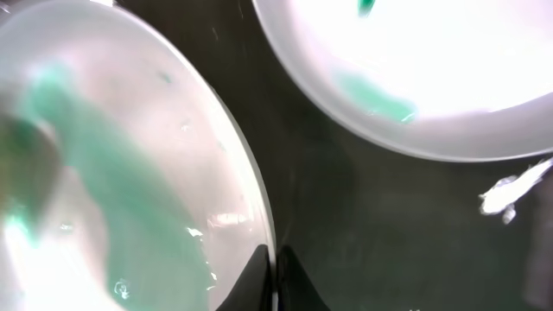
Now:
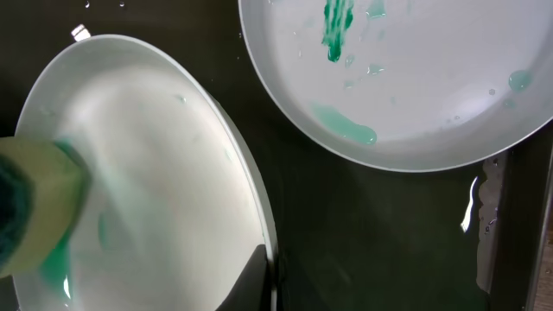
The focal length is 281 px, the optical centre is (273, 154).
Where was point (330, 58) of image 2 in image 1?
[360, 6]
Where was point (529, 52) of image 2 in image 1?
out of view
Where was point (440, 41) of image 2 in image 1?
out of view
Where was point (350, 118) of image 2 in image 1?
[383, 88]
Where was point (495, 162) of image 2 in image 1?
out of view
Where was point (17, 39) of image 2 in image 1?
out of view
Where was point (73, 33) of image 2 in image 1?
out of view
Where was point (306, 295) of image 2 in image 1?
on the gripper
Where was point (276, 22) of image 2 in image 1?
out of view
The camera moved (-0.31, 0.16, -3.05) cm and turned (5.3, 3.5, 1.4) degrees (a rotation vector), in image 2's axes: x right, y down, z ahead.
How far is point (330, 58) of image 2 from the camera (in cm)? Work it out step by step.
Match in image 1: (360, 6)
Lens distortion: small
With the camera's turn undone = (360, 6) rotated by (-5.3, -3.5, -1.4) degrees = (335, 38)
Parallax in y = 38 - 58 = -20 px
Pixels from centre = 38 - 154 = -116 px
Depth = (focal length * move down - pixels from centre * move ahead) / parallax = (281 * 0.16 - (-116) * (-3.05)) / (-20) = (44.96 - 353.8) / (-20) = -308.84 / (-20) = 15.4 cm
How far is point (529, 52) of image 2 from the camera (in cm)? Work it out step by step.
Match in image 1: out of view, so can't triangulate
Depth by eye: about 15.2 cm
